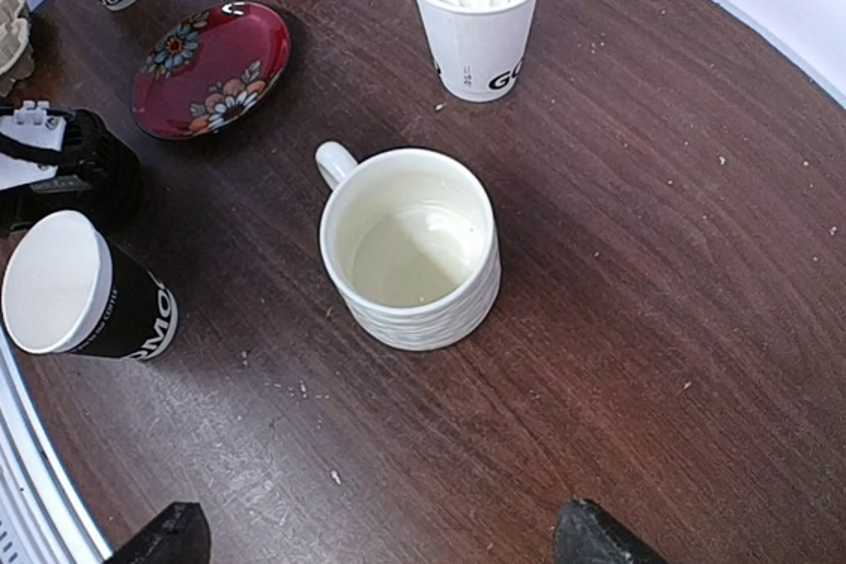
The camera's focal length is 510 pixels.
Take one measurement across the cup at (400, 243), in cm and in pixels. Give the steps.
Actual span ≈ 8.7 cm
Endpoints: (320, 248), (496, 239)
Span in pixels = √((496 − 320)² + (248 − 239)²) = 176 px
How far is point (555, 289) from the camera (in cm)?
31.5
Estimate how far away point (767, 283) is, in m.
0.285
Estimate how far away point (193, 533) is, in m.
0.089
